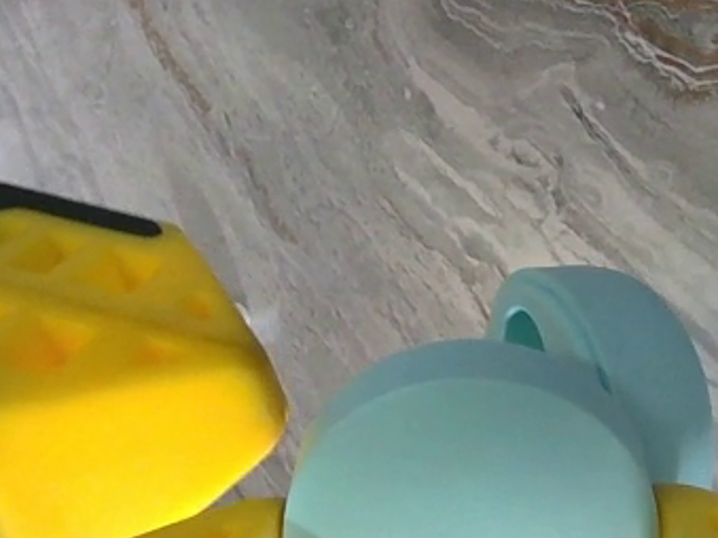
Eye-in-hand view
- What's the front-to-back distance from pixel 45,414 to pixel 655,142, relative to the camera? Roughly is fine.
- 28mm
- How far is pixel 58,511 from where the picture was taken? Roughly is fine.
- 108mm
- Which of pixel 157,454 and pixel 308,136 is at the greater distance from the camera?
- pixel 308,136
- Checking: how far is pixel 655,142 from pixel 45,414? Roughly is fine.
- 99mm
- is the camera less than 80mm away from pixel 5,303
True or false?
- false
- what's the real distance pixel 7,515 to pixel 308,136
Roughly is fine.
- 135mm
